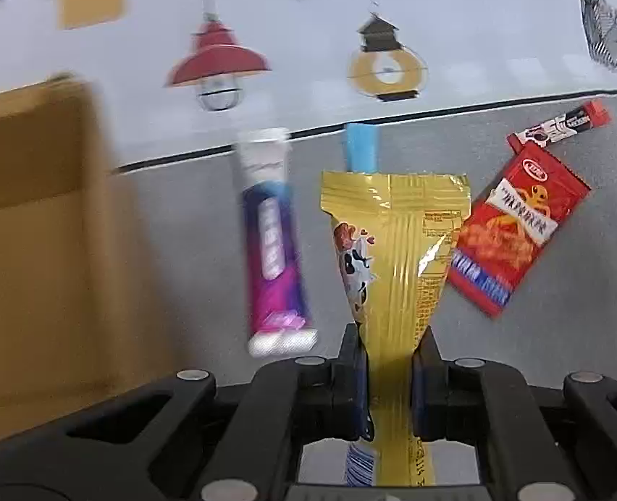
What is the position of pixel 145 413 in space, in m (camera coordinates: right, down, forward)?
(-0.029, 0.028, 0.088)

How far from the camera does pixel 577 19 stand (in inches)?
16.80

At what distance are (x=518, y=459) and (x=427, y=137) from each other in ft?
1.174

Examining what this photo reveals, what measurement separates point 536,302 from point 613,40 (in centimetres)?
28.6

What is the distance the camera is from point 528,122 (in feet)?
1.334

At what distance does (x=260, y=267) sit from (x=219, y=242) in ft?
0.117

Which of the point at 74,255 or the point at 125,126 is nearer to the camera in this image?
the point at 74,255

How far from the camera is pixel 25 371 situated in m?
0.296

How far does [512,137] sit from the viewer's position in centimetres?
40.1

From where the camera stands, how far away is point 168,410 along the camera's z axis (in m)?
0.084

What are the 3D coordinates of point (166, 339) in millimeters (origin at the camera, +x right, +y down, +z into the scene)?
(-88, 55, 319)

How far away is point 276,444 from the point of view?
7.4cm

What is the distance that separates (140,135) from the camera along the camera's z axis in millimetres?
391

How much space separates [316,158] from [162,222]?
0.120 metres

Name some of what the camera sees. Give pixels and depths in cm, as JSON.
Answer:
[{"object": "red chip packet", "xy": [513, 230], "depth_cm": 36.6}, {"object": "small red-white stick", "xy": [560, 124], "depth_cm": 40.4}, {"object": "white-purple tube packet", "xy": [274, 245], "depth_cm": 35.7}, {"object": "yellow snack packet", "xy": [395, 245], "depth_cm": 13.0}, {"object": "blue packet", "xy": [360, 146], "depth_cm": 39.1}]

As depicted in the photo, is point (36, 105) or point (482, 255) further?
point (482, 255)

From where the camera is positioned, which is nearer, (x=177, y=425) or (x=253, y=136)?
(x=177, y=425)

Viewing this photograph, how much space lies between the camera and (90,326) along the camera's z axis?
30.9 cm
